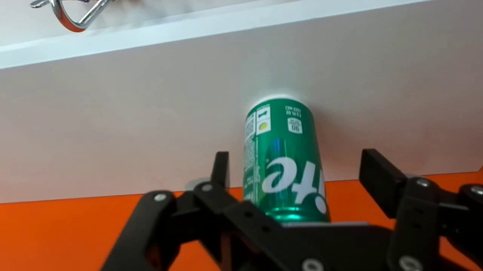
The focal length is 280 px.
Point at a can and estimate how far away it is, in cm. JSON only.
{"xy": [284, 185], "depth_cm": 16.2}
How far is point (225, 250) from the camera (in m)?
0.101
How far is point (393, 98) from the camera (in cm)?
21.2
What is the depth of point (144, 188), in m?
0.332
